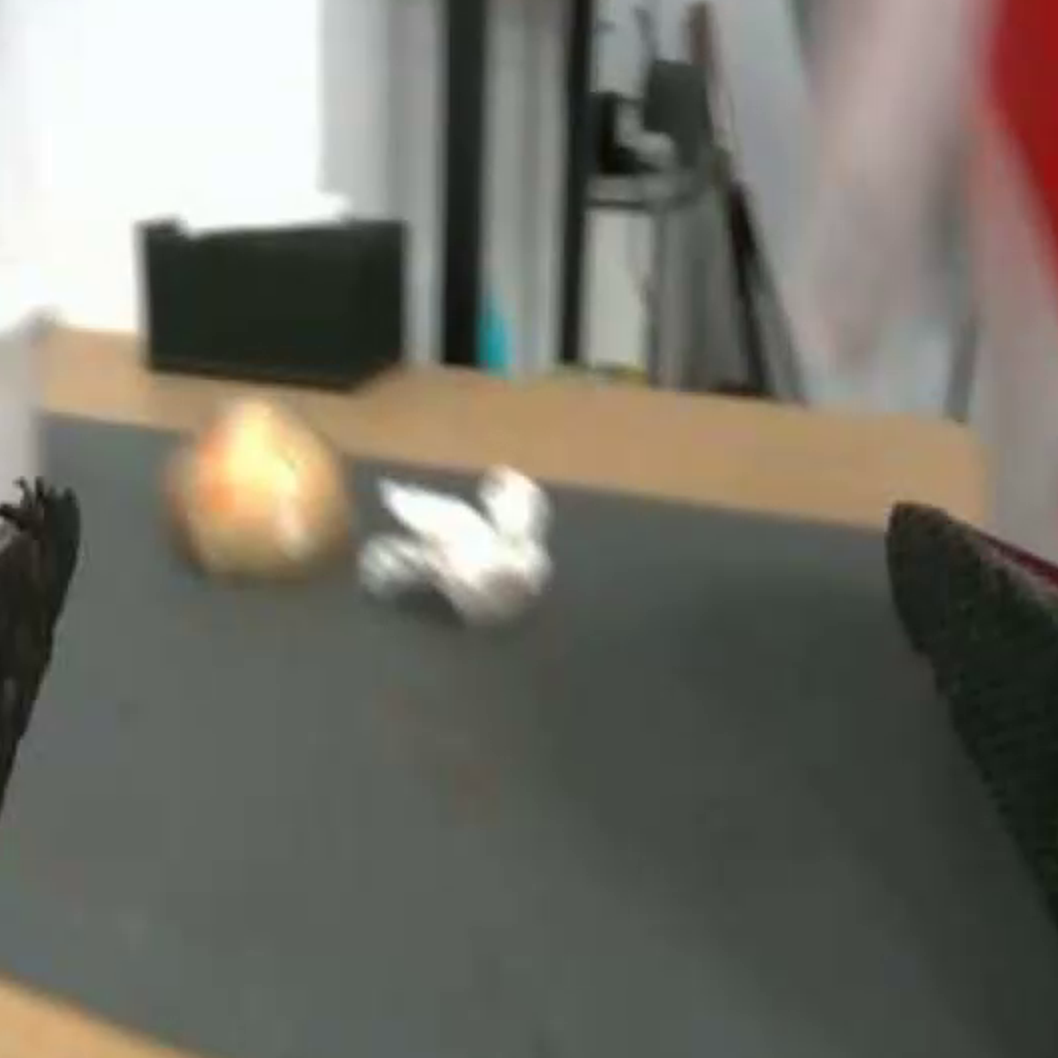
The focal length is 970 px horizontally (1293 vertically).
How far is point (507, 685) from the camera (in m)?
0.390
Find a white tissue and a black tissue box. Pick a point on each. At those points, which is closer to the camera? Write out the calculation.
White tissue: at (481, 551), depth ≈ 42.1 cm
Black tissue box: at (301, 301), depth ≈ 82.9 cm
Depths: 42.1 < 82.9
Closer: white tissue
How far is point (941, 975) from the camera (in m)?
0.264
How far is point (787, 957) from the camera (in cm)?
26.9
